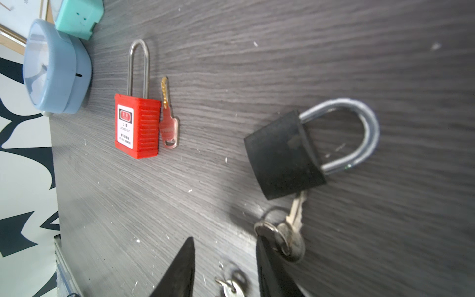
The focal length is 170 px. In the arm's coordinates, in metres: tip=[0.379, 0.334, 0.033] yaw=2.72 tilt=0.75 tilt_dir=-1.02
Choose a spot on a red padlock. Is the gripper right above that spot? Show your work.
Red padlock: pixel (137, 111)
Spot straight below the gripper: (239, 233)
Gap right in the image: about -0.074 m
Gap up in the image: about 0.075 m
Image right, in the arm's axes = (cos(yaw), sin(yaw)) = (cos(2.72), sin(2.72)) = (-0.912, 0.409)
Image up, in the arm's axes = (-sin(yaw), cos(yaw)) = (-0.409, -0.912)
Move = gap right * image right + gap up * image up = -0.074 * (-0.912, 0.409) + 0.075 * (-0.409, -0.912) = (0.037, -0.099) m
Target = tip + move = (0.379, 0.334) + (0.037, -0.099) = (0.416, 0.235) m
Length of the move = sqrt(0.037^2 + (-0.099)^2) = 0.106 m
Lined up (within 0.02 m)? 0.106 >= 0.02, so no
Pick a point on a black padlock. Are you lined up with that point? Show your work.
Black padlock: pixel (282, 156)
Spot straight below the gripper: (239, 233)
Gap right in the image: about 0.031 m
Gap up in the image: about 0.049 m
Image right, in the arm's axes = (cos(yaw), sin(yaw)) = (cos(2.72), sin(2.72)) = (-0.912, 0.409)
Image up, in the arm's axes = (-sin(yaw), cos(yaw)) = (-0.409, -0.912)
Move = gap right * image right + gap up * image up = 0.031 * (-0.912, 0.409) + 0.049 * (-0.409, -0.912) = (-0.048, -0.032) m
Target = tip + move = (0.379, 0.334) + (-0.048, -0.032) = (0.331, 0.302) m
Length of the move = sqrt((-0.048)^2 + (-0.032)^2) = 0.058 m
Lined up (within 0.02 m)? 0.058 >= 0.02, so no
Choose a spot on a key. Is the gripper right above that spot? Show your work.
Key: pixel (169, 123)
Spot straight below the gripper: (239, 233)
Gap right in the image: about -0.061 m
Gap up in the image: about 0.068 m
Image right, in the arm's axes = (cos(yaw), sin(yaw)) = (cos(2.72), sin(2.72)) = (-0.912, 0.409)
Image up, in the arm's axes = (-sin(yaw), cos(yaw)) = (-0.409, -0.912)
Move = gap right * image right + gap up * image up = -0.061 * (-0.912, 0.409) + 0.068 * (-0.409, -0.912) = (0.028, -0.087) m
Target = tip + move = (0.379, 0.334) + (0.028, -0.087) = (0.407, 0.247) m
Length of the move = sqrt(0.028^2 + (-0.087)^2) = 0.091 m
Lined up (within 0.02 m)? 0.091 >= 0.02, so no
